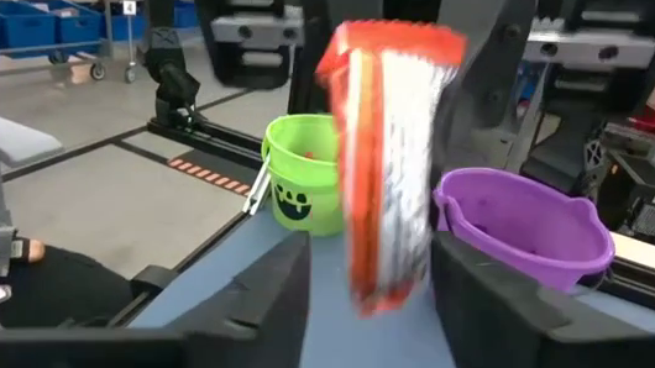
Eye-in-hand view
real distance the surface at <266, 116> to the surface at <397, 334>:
281.9 centimetres
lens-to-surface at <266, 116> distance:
308.3 centimetres
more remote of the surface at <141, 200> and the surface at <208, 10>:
the surface at <141, 200>
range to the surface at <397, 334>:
39.9 centimetres
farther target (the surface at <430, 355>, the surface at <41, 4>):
the surface at <41, 4>
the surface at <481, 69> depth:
14.4 centimetres
